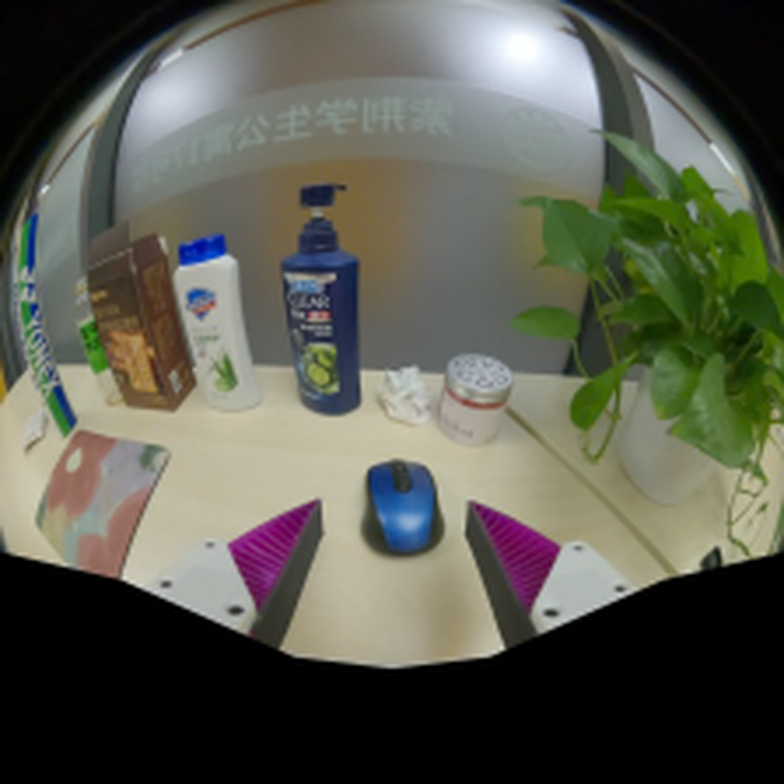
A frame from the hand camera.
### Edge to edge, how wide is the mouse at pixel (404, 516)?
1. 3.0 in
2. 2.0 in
2

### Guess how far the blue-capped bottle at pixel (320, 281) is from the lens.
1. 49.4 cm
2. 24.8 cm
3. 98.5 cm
2

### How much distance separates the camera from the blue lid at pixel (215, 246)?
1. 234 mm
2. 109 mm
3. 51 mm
1

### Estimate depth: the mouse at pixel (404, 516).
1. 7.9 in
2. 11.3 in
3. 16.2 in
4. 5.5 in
1

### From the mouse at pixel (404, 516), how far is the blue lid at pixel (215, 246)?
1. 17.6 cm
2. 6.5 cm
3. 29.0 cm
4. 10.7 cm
3

